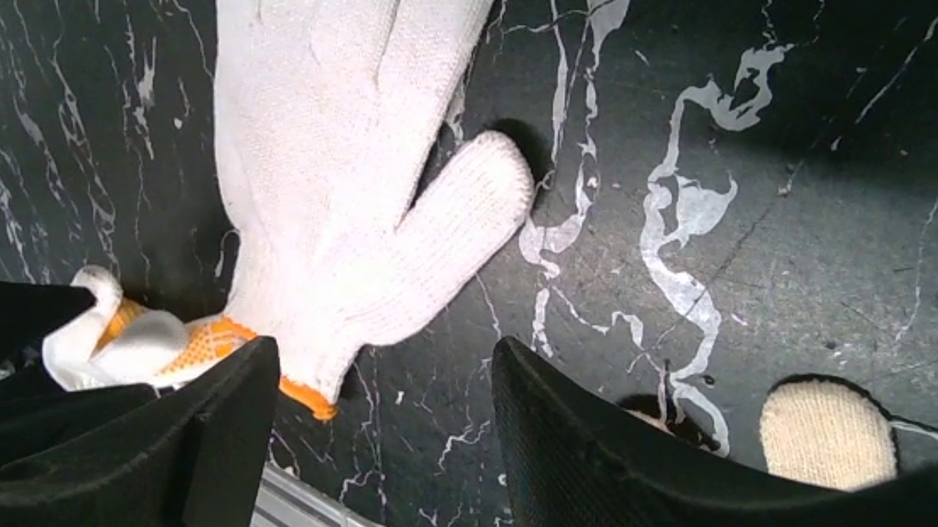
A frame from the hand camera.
Does the cream-white glove near (351, 19) lie on the left-hand or right-hand side of the gripper? Tell me briefly. -> That's left.
